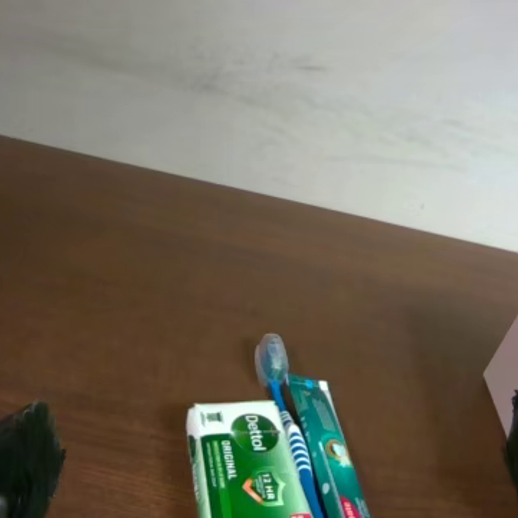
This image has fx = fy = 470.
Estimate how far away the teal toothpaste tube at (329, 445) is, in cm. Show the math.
Real size ≈ 2.2 cm
Edges: (310, 452), (345, 441)
Size in pixels = √((345 − 310)² + (452 − 441)²) = 37 px
Depth = focal length × real size ÷ size in pixels = 470 × 2.2 ÷ 37 = 27.9 cm
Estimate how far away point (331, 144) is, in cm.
58.7
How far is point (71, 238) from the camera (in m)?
0.45
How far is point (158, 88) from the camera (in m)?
0.57
